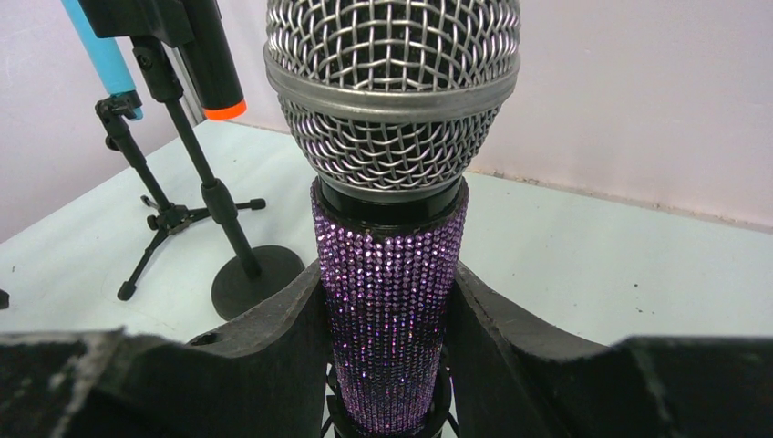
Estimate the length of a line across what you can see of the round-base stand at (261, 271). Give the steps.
Physical size ~ 10.4 cm
Edges: (212, 300), (293, 253)
Apparent size = sqrt((293 - 212)**2 + (300 - 253)**2) = 94 px
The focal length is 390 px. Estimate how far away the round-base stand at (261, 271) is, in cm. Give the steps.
Distance = focal length * physical size / apparent size = 390 * 10.4 / 94 = 43.1 cm
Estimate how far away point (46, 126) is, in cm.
64.9
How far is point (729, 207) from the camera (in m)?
0.471
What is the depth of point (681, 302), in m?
0.387
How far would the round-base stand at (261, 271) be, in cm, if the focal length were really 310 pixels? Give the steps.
Distance = focal length * physical size / apparent size = 310 * 10.4 / 94 = 34.3 cm
